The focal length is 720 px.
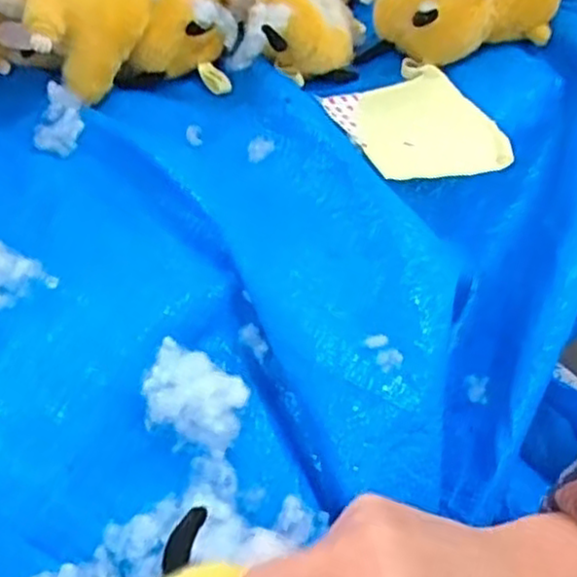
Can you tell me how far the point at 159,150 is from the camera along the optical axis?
449mm

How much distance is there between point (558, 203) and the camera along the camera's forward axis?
47.0 centimetres

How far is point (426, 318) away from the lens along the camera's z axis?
1.234 ft

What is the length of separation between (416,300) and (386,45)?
258 millimetres

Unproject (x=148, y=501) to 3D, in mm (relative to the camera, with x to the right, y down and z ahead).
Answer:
(-66, 102, 352)

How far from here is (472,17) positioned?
518 millimetres

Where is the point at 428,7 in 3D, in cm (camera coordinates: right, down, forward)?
(9.8, -19.5, 49.6)

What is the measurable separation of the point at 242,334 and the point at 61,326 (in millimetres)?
89

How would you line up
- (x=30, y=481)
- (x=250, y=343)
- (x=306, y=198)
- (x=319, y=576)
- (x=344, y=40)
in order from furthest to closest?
1. (x=344, y=40)
2. (x=306, y=198)
3. (x=250, y=343)
4. (x=30, y=481)
5. (x=319, y=576)

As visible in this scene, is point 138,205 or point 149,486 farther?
point 138,205

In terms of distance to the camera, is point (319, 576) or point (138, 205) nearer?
point (319, 576)

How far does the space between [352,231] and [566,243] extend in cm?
14.9

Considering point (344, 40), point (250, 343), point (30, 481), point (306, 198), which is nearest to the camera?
point (30, 481)

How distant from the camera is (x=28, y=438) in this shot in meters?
0.338

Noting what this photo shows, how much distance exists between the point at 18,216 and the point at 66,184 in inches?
1.41

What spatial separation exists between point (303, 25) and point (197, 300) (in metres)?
0.220

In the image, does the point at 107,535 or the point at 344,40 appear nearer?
the point at 107,535

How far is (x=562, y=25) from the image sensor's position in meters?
0.551

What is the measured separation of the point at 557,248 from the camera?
45.4 cm

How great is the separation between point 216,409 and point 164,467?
39mm

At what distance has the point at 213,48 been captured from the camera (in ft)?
1.754

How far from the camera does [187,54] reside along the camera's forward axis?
52.7cm

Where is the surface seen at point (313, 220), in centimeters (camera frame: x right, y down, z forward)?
(1.6, -4.0, 42.2)
